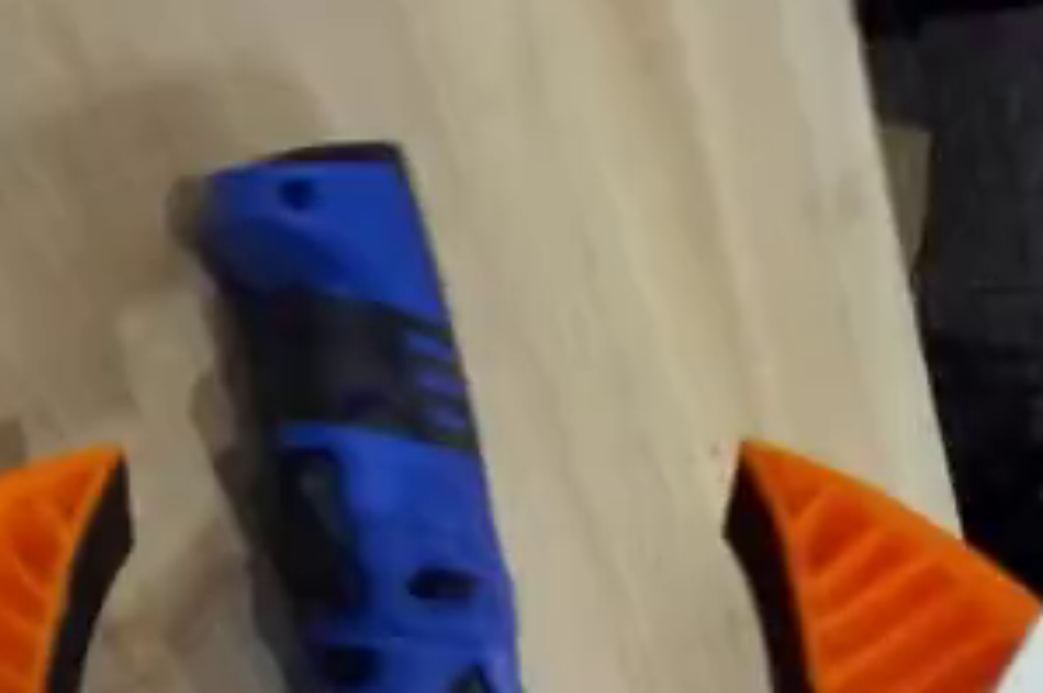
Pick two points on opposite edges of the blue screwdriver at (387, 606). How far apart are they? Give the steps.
Real size ≈ 5.6 cm
Opposite edges: (263, 635), (508, 578)
Apparent size = √((508 − 263)² + (635 − 578)²) = 252 px
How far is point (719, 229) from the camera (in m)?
0.37
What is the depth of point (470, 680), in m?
0.26
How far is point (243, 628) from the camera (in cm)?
27.3
